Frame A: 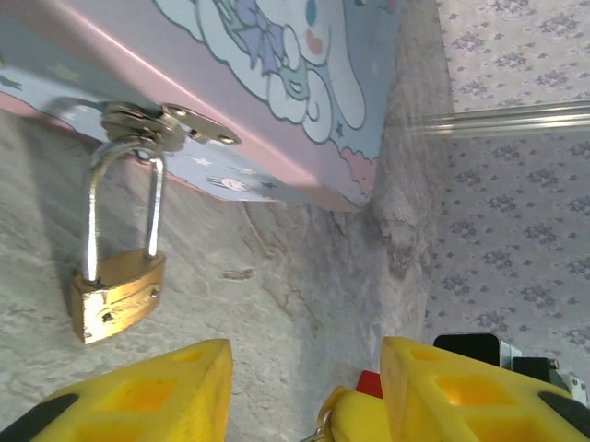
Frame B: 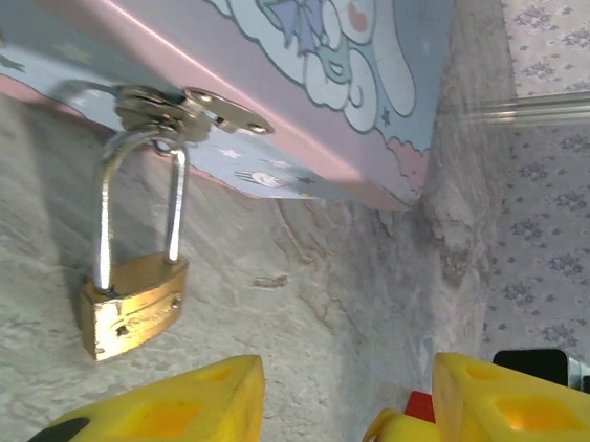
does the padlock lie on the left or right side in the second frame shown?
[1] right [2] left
2
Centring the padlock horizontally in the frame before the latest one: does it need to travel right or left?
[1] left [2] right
2
